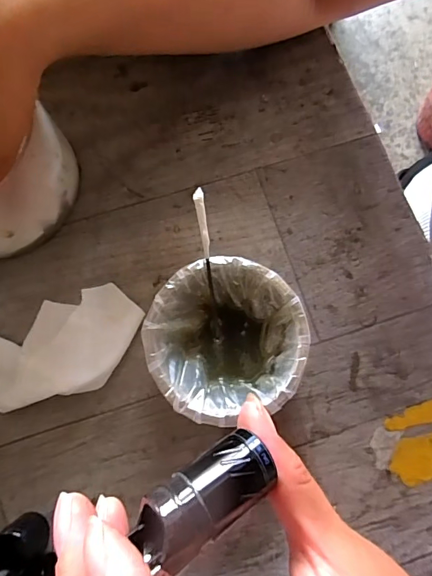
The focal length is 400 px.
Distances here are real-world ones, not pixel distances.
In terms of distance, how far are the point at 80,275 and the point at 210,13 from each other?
182 millimetres

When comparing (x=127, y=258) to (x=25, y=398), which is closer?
(x=25, y=398)

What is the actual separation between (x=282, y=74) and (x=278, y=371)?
0.220 meters

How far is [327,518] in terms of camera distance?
15.1 centimetres

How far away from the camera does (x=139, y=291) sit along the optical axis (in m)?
0.270

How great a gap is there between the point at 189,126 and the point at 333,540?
0.843ft

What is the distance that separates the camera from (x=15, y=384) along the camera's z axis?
0.249m

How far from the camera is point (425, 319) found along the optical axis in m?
0.263

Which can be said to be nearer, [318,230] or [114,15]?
[114,15]

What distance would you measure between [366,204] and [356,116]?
2.71 inches

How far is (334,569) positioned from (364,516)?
12.4cm

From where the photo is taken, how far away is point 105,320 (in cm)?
26.2

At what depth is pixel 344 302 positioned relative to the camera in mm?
266

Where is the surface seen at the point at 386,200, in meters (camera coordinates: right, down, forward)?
(0.121, -0.065, 0.275)

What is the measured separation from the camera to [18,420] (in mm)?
260

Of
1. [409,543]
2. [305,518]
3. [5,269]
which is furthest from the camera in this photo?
[5,269]

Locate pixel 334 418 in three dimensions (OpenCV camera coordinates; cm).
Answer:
(7.3, 7.6, 25.6)

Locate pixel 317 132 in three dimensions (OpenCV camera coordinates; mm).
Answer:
(76, -119, 284)

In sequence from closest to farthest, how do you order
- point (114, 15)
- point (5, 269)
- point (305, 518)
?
point (305, 518) < point (114, 15) < point (5, 269)

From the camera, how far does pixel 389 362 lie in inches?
10.23

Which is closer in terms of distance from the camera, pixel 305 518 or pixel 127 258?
pixel 305 518

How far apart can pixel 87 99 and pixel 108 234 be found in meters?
0.110

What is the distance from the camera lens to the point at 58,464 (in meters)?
0.256
